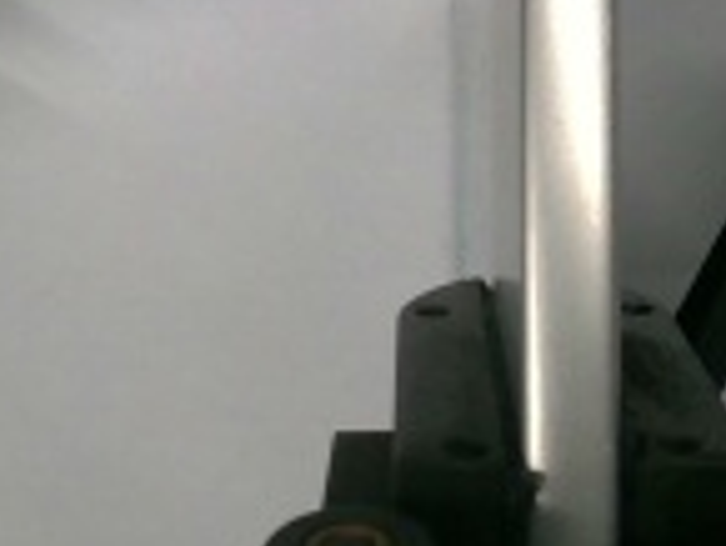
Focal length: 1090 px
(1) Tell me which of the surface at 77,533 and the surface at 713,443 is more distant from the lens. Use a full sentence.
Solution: Ranking the surface at 77,533 and the surface at 713,443 by depth, the farther comes out as the surface at 77,533.
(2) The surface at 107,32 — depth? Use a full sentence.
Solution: Seen from the camera, the surface at 107,32 lies at a depth of 24.4cm.
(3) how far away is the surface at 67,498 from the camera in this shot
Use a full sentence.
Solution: Along the camera's viewing axis, the surface at 67,498 is 24.5cm out.
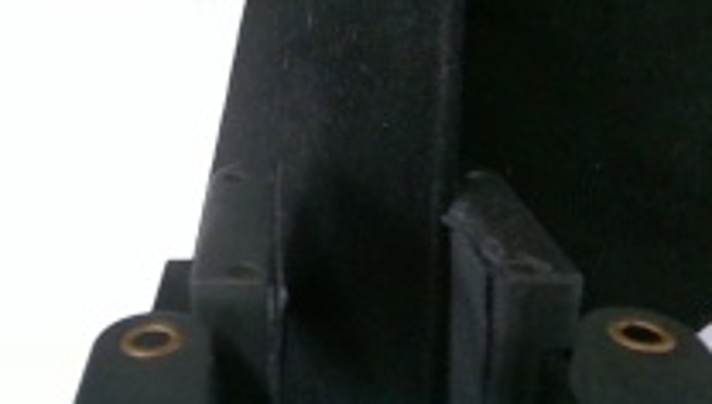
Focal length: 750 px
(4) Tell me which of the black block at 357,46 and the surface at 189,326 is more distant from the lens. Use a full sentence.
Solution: Ranking the black block at 357,46 and the surface at 189,326 by depth, the farther comes out as the black block at 357,46.
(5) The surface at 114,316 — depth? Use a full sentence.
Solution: Seen from the camera, the surface at 114,316 lies at a depth of 21.7cm.
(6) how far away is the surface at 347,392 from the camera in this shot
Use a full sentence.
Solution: Along the camera's viewing axis, the surface at 347,392 is 9.8cm out.
